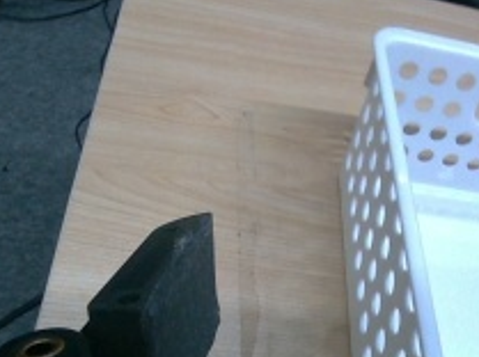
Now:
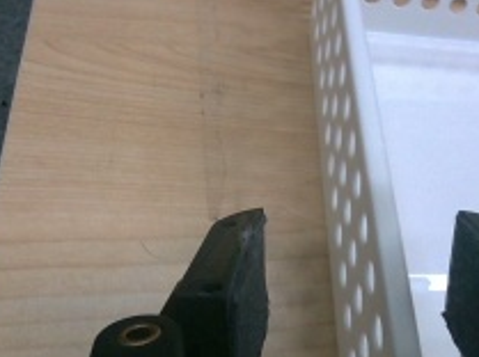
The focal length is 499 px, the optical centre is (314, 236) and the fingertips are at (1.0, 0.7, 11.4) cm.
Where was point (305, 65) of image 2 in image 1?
[335, 208]
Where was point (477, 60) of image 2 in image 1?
out of view
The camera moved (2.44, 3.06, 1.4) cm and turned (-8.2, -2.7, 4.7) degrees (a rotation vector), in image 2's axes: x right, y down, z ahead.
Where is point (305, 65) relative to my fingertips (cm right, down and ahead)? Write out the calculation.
Match in image 1: (335, 208)
Lens distortion: small
With the camera's turn undone = (335, 208) rotated by (8.2, 2.7, -4.7) degrees = (354, 132)
Parallax in y = 132 - 65 = 67 px
Pixels from centre = 132 - 236 = -104 px
Depth = (focal length * move down - pixels from centre * move ahead) / parallax = (499 * 3.06 - (-104) * 1.4) / 67 = (1526.94 - (-145.6)) / 67 = 1672.54 / 67 = 25.0 cm
Right of the camera = (x - centre x) * depth / focal length = (305 - 314) * 25.0 / 499 = -0.5 cm
Down from the camera = (y - centre y) * depth / focal length = (65 - 236) * 25.0 / 499 = -8.6 cm
Offset = (right, down, depth) - fingertips = (-0.5, -8.6, 25.0) - (1.0, 0.7, 11.4) = (-1.5, -9.3, 13.6) cm
Between the fingers? no
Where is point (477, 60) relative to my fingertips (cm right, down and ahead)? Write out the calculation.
Match in image 1: out of view, so can't triangulate
Depth ~ 26.3 cm
Right of the camera = (x - centre x) * depth / focal length = (477 - 314) * 26.3 / 499 = 8.6 cm
Down from the camera = (y - centre y) * depth / focal length = (60 - 236) * 26.3 / 499 = -9.3 cm
Offset = (right, down, depth) - fingertips = (8.6, -9.3, 26.3) - (1.0, 0.7, 11.4) = (7.6, -10.0, 14.9) cm
Between the fingers? no
